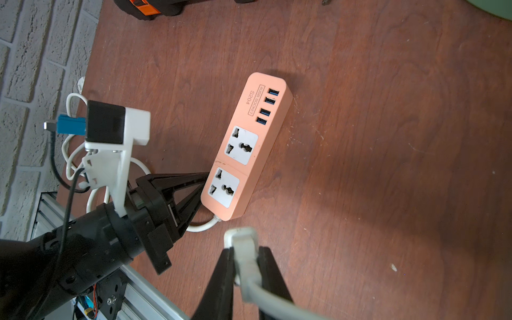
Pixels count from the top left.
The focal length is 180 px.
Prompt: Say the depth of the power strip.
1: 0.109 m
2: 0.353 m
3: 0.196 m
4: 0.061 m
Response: 3

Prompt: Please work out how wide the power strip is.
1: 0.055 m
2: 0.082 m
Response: 1

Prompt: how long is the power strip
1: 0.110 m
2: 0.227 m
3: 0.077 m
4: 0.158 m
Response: 4

